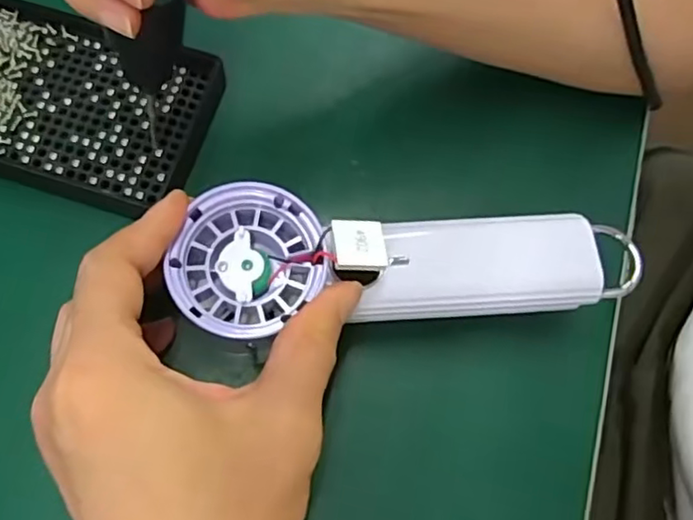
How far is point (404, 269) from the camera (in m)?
0.235
